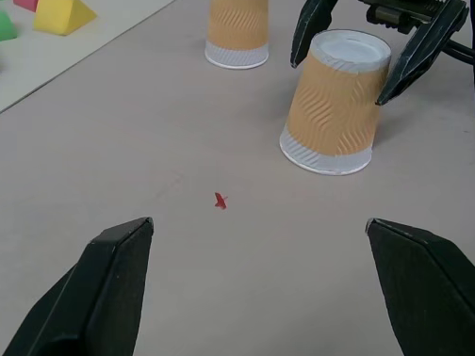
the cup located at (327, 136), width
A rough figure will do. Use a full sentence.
The physical width of the cup located at (327, 136) comes out to 6 cm.
